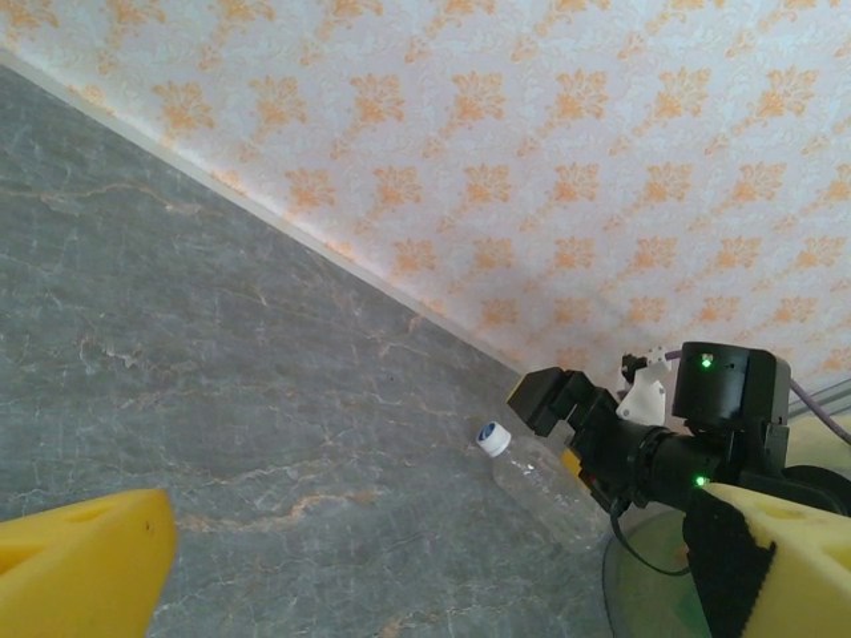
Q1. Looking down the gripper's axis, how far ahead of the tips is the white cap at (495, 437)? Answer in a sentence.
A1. The forward offset of the white cap at (495, 437) from the gripper's fingertips along the gripper's axis is 0.354 meters.

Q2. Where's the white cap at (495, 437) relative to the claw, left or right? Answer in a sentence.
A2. To grasp the white cap at (495, 437), the jaws have to slide right.

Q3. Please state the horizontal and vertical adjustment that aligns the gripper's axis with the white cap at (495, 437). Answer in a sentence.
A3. To center the white cap at (495, 437) on the tool axis, the gripper moves 0.070 meters right and 0.264 meters down.

